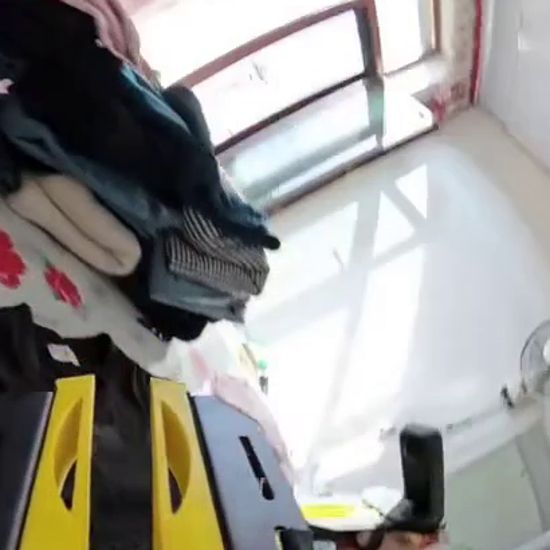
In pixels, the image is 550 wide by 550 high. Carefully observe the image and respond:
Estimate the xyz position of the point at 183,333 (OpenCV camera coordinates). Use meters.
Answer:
(-0.218, 0.137, 0.885)

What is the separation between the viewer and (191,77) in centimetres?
211.1

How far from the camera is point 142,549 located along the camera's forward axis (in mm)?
301

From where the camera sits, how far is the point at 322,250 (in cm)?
255.1

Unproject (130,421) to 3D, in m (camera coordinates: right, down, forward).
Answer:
(-0.187, 0.193, 0.450)

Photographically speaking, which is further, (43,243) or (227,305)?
(227,305)

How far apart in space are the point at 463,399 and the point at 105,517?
86.67 inches

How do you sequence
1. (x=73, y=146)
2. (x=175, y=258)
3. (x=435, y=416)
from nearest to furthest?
(x=73, y=146) → (x=175, y=258) → (x=435, y=416)

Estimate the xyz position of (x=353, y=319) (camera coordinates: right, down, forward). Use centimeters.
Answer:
(48.2, 25.2, 235.2)

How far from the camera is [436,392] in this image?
208.4 cm

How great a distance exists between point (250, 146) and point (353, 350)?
57.81 inches

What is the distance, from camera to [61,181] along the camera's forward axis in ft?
1.643

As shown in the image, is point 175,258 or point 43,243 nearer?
point 43,243

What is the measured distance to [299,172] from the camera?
9.020 ft

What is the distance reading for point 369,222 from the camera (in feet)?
8.390

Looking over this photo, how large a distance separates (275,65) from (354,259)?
4.296 ft

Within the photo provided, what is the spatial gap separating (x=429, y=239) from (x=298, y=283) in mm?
900

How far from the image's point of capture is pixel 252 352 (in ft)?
7.410

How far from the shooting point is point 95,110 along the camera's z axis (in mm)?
464

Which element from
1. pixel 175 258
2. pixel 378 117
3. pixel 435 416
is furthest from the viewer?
pixel 378 117

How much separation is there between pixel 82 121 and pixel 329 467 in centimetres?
211.4

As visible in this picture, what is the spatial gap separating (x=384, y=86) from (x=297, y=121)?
27.60 inches

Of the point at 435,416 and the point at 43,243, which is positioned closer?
the point at 43,243
